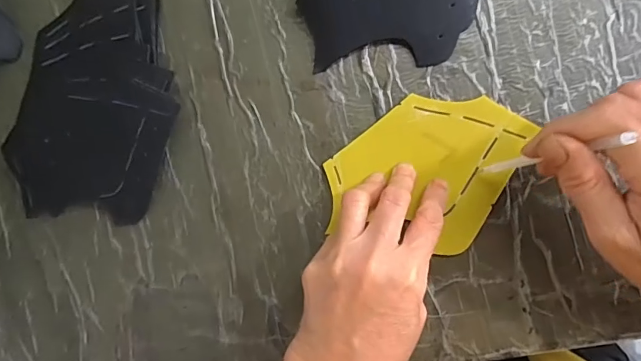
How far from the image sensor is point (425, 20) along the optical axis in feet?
0.98

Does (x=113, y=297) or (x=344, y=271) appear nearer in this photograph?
(x=344, y=271)

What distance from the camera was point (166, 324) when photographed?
13.39 inches

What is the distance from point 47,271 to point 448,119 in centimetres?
33.7

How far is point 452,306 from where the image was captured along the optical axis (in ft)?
1.00

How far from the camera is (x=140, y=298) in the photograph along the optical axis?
0.34 metres

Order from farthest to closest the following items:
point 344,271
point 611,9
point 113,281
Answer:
point 113,281, point 611,9, point 344,271

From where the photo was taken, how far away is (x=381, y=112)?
1.014 ft

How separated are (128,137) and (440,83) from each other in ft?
0.74

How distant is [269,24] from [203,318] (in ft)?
0.74

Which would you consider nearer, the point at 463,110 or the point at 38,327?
the point at 463,110

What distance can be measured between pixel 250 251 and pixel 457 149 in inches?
6.54

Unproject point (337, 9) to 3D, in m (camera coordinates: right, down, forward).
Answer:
(0.012, -0.119, 0.305)

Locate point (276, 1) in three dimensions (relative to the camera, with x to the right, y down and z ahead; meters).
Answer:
(-0.032, -0.130, 0.319)

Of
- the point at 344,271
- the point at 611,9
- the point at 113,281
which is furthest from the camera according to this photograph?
the point at 113,281

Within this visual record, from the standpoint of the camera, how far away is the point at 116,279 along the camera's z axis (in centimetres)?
34.6

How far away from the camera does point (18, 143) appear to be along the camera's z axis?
331mm

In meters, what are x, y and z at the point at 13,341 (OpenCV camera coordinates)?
(-0.255, 0.134, 0.365)

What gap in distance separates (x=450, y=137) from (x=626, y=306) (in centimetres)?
15.6

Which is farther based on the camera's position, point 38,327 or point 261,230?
point 38,327

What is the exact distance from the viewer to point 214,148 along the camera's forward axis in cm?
33.2

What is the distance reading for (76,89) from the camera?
0.32 m

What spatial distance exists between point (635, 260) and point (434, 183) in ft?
0.39
